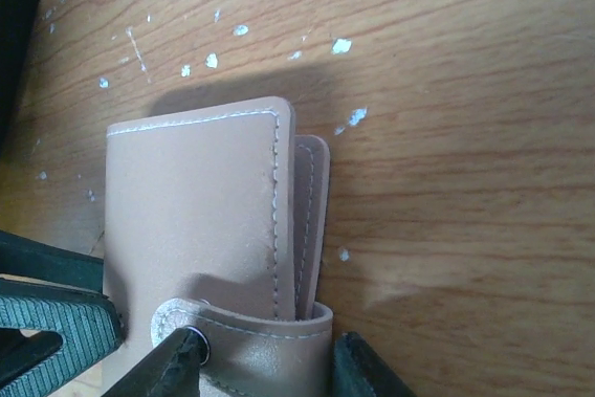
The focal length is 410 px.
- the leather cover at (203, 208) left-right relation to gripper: left
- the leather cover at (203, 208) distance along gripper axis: 2 cm
